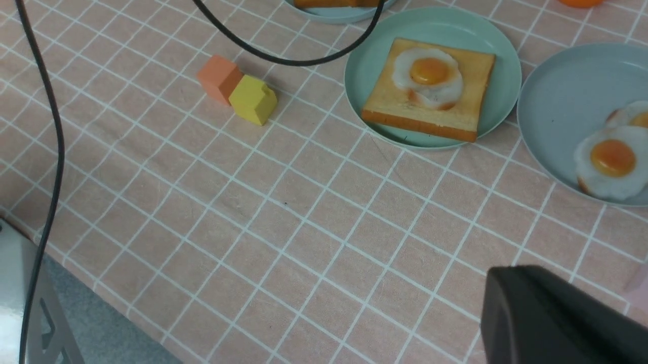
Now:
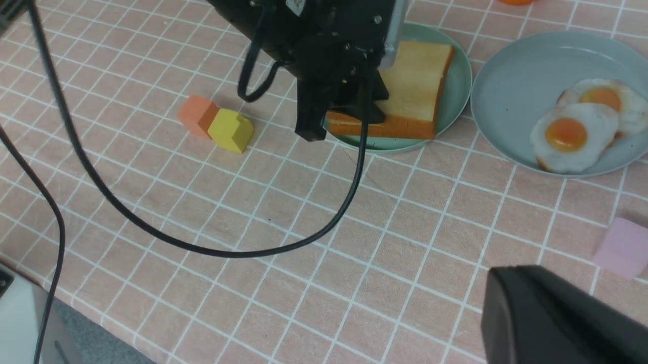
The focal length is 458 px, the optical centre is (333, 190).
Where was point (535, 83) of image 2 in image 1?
[586, 96]
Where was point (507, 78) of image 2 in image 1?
[557, 86]
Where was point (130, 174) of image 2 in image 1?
[138, 131]
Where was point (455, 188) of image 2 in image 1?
[488, 198]
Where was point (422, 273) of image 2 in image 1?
[443, 284]
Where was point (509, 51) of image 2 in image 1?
[563, 57]
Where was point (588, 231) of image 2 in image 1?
[622, 264]
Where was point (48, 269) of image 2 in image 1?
[40, 222]
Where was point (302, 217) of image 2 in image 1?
[321, 205]
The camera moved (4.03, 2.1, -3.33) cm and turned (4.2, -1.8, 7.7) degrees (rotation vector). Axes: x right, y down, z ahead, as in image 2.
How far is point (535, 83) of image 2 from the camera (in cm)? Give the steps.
Match in image 1: (586, 96)
Lens distortion: small
With the camera's turn undone = (586, 96) rotated by (-4.2, 1.8, -7.7) degrees = (588, 95)
Shift in x = 588 - 535 = 53 px
Pixels from centre = 588 - 333 = 255 px
Depth = (focal length × move right - pixels from centre × move ahead) / shift = (458 × 4.03 - 255 × (-3.33)) / 53 = (1845.74 - (-849.15)) / 53 = 2694.89 / 53 = 50.8 cm
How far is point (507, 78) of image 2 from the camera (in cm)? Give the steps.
Match in image 1: (557, 86)
Lens distortion: small
With the camera's turn undone = (557, 86) rotated by (-4.2, 1.8, -7.7) degrees = (557, 90)
Shift in x = 557 - 507 = 50 px
Pixels from centre = 557 - 333 = 224 px
Depth = (focal length × move right - pixels from centre × move ahead) / shift = (458 × 4.03 - 224 × (-3.33)) / 50 = (1845.74 - (-745.92)) / 50 = 2591.66 / 50 = 51.8 cm
